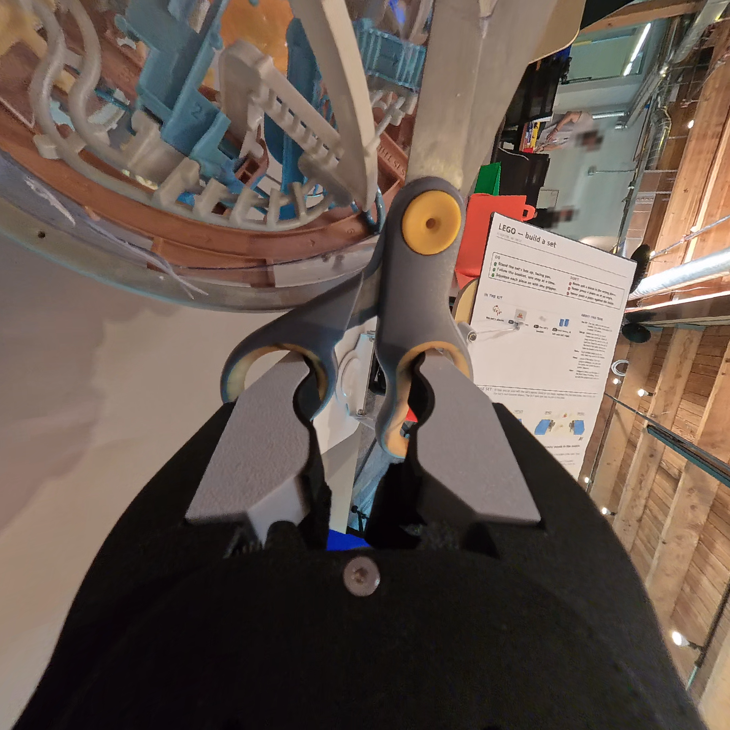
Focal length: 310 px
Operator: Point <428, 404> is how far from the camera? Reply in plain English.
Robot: The z-distance from the camera to point <428, 404> is 3.7 inches.
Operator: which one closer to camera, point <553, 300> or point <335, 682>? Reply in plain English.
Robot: Between point <553, 300> and point <335, 682>, the lens is nearest to point <335, 682>.
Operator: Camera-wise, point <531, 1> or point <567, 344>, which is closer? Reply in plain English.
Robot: Of point <531, 1> and point <567, 344>, the lower depth value goes to point <531, 1>.
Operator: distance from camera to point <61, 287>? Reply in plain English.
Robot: Measured from the camera, point <61, 287> is 6.2 inches away.
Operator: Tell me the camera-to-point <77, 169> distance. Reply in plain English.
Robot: The estimated depth of point <77, 169> from the camera is 3.2 inches.
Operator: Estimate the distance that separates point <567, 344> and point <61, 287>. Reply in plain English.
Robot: Measured point to point, point <567, 344> and point <61, 287> are 20.7 inches apart.
